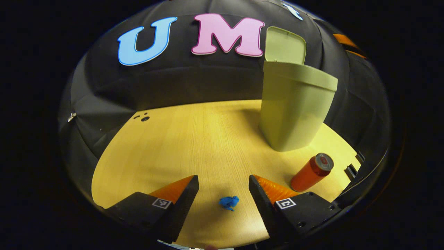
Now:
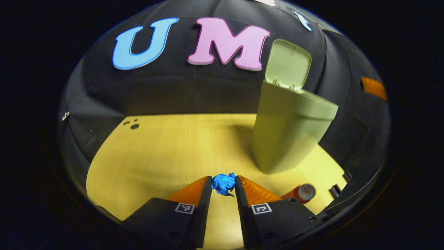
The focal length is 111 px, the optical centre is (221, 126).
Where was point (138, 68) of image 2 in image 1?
[145, 63]
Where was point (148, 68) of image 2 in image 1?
[154, 62]
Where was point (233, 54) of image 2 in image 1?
[233, 43]
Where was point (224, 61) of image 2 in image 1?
[226, 50]
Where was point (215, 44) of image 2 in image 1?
[216, 36]
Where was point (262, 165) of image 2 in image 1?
[273, 142]
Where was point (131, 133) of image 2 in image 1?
[141, 126]
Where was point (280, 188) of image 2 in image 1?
[295, 165]
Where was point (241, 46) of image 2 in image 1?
[240, 36]
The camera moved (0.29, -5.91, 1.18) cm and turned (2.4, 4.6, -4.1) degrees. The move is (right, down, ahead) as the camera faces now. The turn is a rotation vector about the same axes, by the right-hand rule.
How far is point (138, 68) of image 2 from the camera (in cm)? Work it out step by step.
Match in image 1: (145, 63)
Lens distortion: too large to triangulate
Depth by eye ≈ 32.7 cm
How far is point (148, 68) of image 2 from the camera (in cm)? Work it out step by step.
Match in image 1: (154, 62)
Lens distortion: too large to triangulate
Depth by eye ≈ 34.5 cm
